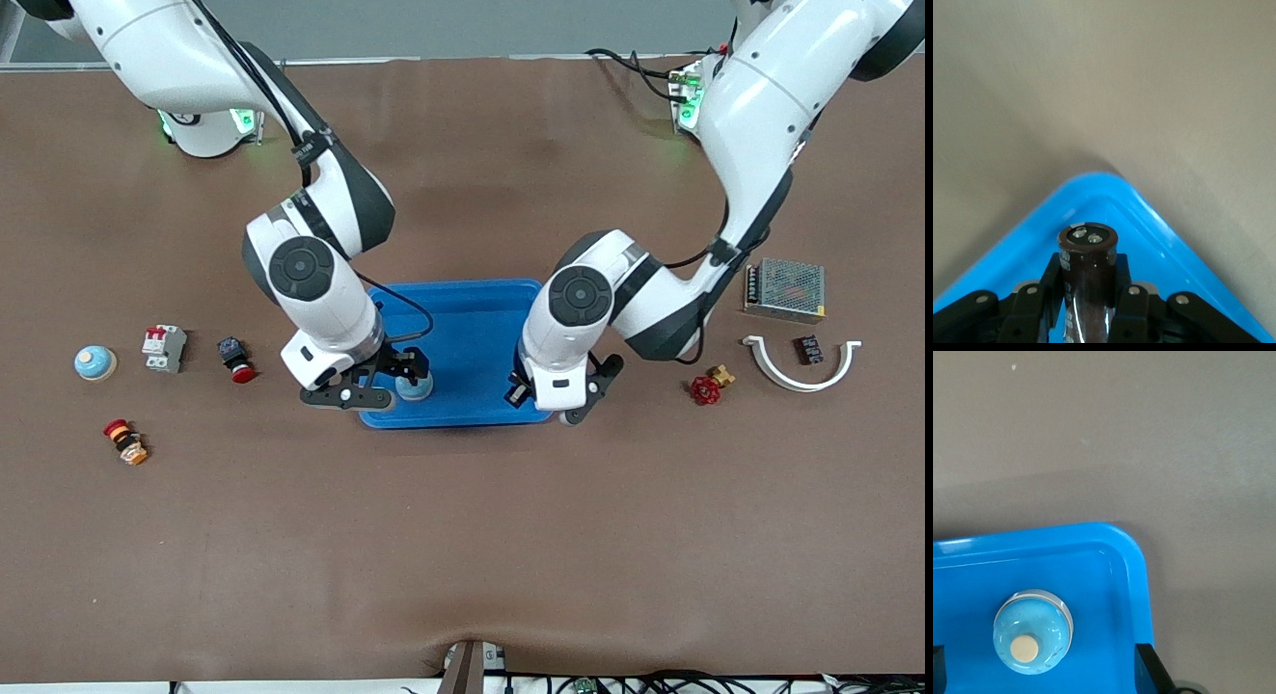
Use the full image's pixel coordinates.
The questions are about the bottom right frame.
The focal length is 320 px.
Measured at the fingertips, my distance to the bell at (1032, 632) is 71 millimeters.
